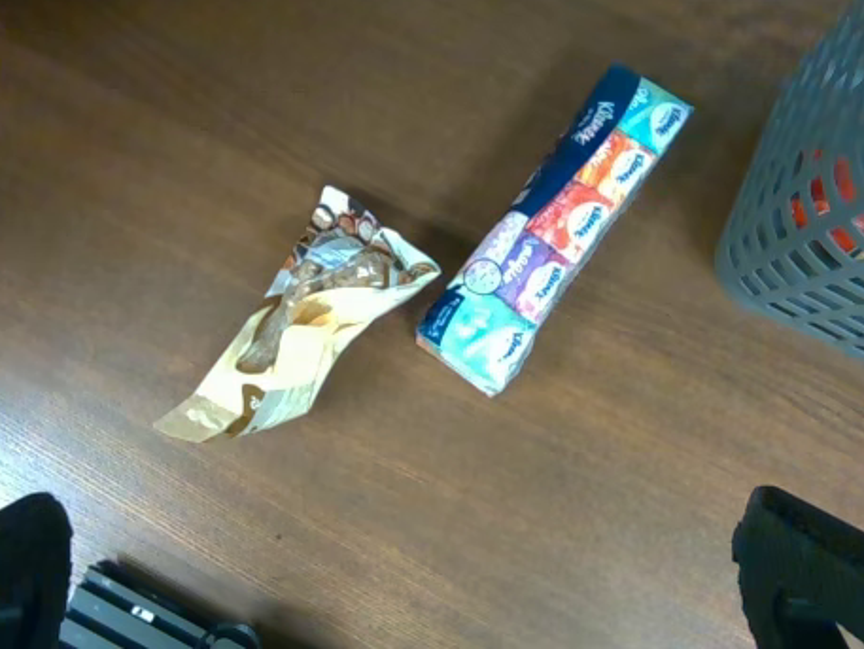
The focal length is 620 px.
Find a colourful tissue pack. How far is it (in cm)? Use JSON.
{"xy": [481, 324], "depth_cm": 41.9}
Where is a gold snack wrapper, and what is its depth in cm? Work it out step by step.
Location: (356, 271)
Endpoints: (234, 435), (385, 227)
Apparent span = sqrt((385 - 234)**2 + (435 - 227)**2) = 257 px
Physical span ~ 17.8 cm
Distance = focal length * physical span / apparent span = 620 * 17.8 / 257 = 42.9 cm
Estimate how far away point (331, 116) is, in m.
0.516
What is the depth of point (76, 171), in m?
0.496
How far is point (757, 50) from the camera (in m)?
0.548
